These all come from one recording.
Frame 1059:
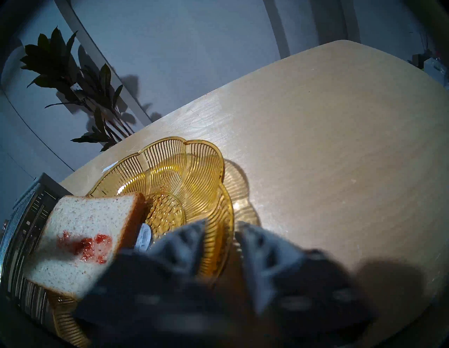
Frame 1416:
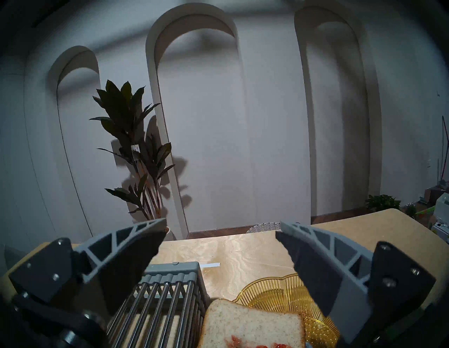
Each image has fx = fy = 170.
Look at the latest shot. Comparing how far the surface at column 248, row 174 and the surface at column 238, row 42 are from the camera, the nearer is the surface at column 238, row 42.
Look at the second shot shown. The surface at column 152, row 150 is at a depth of one thousand four hundred thirty-six millimetres.
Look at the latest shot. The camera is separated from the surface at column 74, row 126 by one thousand six hundred fifty millimetres.
